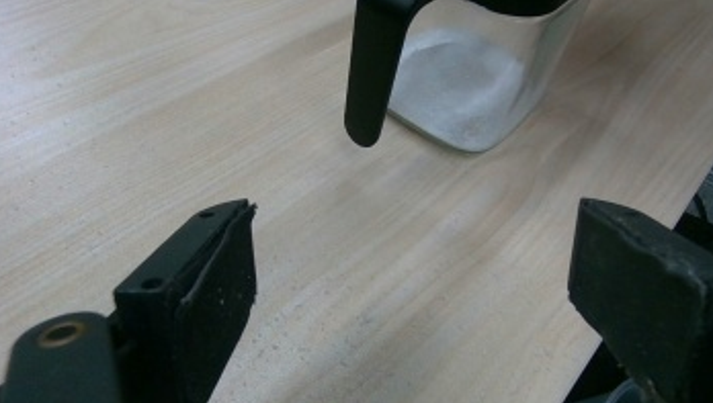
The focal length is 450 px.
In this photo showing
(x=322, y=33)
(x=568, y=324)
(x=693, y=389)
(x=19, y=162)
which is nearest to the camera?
(x=693, y=389)

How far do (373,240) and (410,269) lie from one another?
0.056 ft

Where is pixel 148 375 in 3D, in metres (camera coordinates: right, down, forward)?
(-0.030, 0.025, 0.066)

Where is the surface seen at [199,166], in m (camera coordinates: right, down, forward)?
(-0.062, -0.014, 0.179)

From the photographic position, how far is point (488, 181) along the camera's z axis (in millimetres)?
182

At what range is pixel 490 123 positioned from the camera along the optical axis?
0.604 ft

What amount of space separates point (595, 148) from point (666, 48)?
11.4 centimetres

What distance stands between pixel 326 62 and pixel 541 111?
4.28 inches

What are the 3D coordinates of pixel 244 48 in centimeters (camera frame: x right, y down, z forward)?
(-5.6, -7.8, 22.7)

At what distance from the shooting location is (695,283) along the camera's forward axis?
0.208ft

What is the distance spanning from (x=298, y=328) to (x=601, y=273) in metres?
0.091

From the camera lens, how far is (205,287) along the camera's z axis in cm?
7.3

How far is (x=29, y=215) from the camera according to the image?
16.2 cm

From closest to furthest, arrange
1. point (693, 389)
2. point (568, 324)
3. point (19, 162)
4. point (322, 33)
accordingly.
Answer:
point (693, 389)
point (568, 324)
point (19, 162)
point (322, 33)

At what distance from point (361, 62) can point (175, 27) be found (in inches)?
5.58

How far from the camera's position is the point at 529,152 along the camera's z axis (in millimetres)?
192

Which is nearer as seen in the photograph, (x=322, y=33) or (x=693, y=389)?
(x=693, y=389)

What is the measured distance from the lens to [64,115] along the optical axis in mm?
192

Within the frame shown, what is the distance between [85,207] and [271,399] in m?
0.099

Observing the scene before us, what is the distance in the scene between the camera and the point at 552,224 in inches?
6.69

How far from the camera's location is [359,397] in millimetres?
130

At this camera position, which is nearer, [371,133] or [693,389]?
[693,389]

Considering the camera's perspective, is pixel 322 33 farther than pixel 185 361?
Yes
